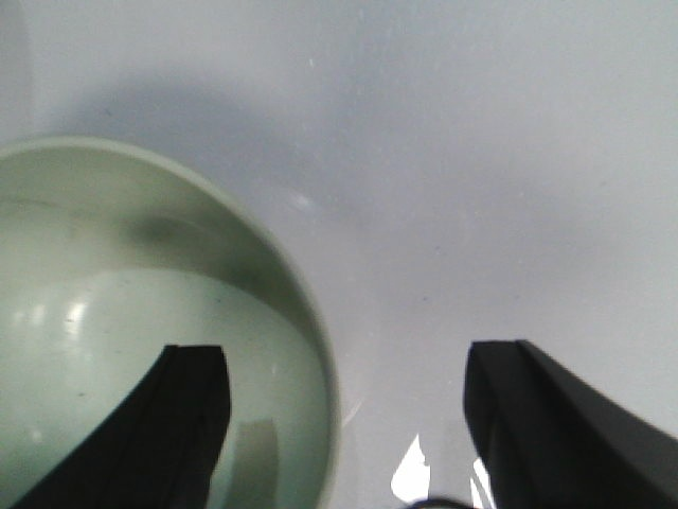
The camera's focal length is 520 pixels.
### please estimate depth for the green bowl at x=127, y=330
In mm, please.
About 184 millimetres.

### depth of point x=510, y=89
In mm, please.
About 174 millimetres.

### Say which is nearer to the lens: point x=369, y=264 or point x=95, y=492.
Point x=95, y=492.

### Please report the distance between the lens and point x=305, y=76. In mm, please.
About 183 millimetres.

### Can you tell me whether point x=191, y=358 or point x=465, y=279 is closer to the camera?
Point x=191, y=358.

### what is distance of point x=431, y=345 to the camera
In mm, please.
About 181 millimetres.

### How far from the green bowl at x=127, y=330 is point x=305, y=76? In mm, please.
About 108 millimetres.

